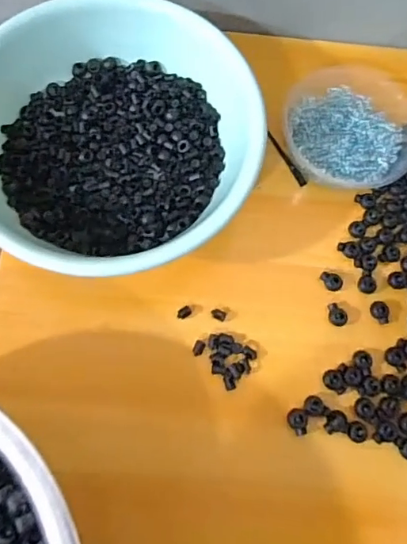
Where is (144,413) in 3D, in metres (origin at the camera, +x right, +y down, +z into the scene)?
(-0.058, 0.127, 0.505)

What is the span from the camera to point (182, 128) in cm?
53.4

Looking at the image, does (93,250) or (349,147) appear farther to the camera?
(349,147)

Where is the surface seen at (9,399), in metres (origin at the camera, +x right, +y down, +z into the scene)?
(-0.186, 0.115, 0.492)

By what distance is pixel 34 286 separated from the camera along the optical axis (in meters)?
0.508

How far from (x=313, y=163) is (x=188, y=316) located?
0.680ft

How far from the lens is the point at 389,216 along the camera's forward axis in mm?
552

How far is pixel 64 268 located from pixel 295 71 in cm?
38.8

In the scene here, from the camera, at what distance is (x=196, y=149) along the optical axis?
53.1 centimetres

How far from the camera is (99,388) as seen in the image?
50.5cm

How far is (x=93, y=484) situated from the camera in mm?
496

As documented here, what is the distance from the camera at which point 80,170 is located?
51.9 cm

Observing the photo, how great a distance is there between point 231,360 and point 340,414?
107 millimetres

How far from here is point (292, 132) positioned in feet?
1.804

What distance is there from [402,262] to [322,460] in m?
0.208

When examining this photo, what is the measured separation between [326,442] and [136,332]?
198 mm

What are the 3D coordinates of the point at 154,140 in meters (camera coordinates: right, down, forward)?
(-0.055, -0.148, 0.534)

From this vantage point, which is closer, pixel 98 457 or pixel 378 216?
pixel 98 457

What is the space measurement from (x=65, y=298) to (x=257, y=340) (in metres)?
0.197

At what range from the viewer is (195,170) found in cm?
53.0
